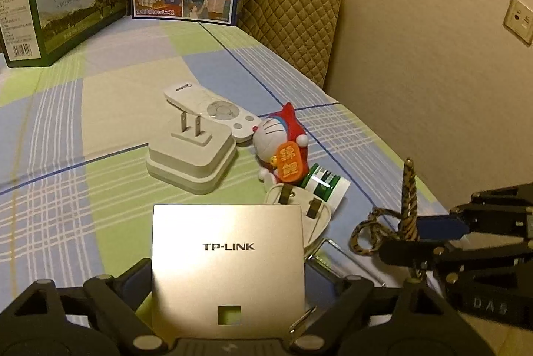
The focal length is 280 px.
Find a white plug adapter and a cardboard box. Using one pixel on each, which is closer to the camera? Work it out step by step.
White plug adapter: at (194, 151), depth ≈ 20.7 cm
Cardboard box: at (47, 6), depth ≈ 27.4 cm
Compare the depths: 20.7 < 27.4
Closer to the camera: white plug adapter
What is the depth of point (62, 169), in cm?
21.8
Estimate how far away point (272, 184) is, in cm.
21.0
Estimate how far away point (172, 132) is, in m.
0.214
